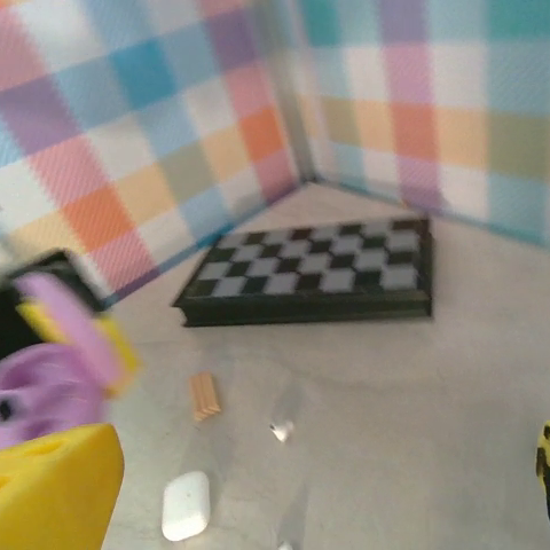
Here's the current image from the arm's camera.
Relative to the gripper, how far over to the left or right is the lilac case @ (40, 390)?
Left by 11.1 centimeters.
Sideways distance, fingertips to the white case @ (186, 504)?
Left by 12.7 centimeters.
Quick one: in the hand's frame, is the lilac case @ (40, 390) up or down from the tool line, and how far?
Down by 4.4 centimeters.
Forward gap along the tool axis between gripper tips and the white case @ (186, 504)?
20.8 centimeters.
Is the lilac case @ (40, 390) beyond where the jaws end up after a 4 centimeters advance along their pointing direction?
Yes.
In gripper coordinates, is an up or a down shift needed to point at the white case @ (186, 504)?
Down.
